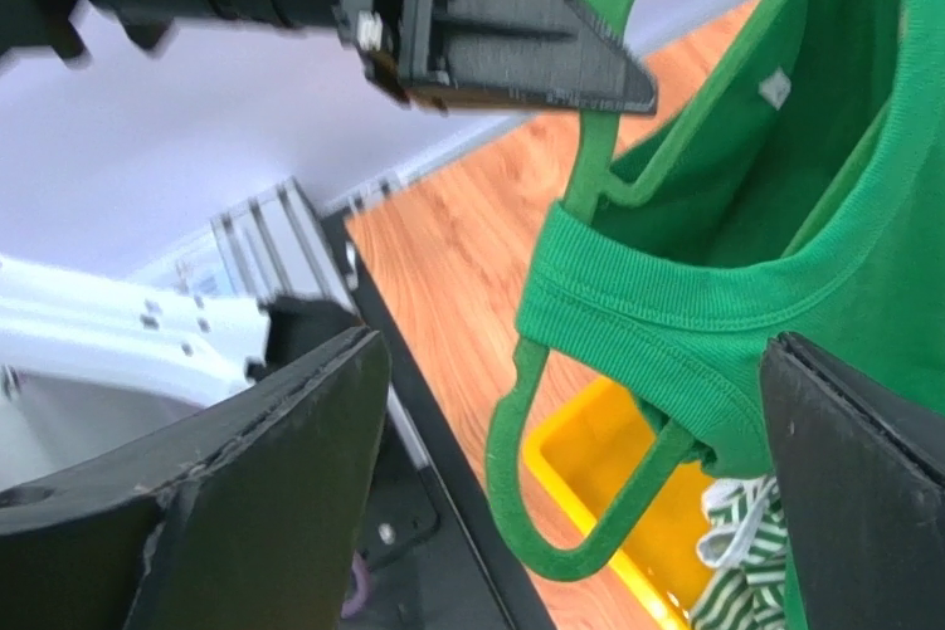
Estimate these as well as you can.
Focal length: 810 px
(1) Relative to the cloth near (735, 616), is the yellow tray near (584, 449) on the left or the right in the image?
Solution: left
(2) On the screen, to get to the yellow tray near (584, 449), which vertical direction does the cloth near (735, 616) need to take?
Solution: up
